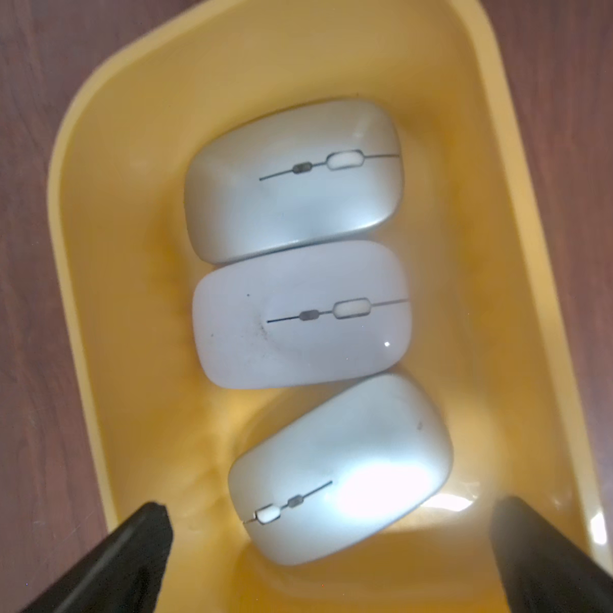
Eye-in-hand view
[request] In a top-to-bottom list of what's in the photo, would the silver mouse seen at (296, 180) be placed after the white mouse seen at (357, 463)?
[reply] No.
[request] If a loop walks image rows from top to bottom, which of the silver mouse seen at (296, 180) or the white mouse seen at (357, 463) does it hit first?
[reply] The silver mouse.
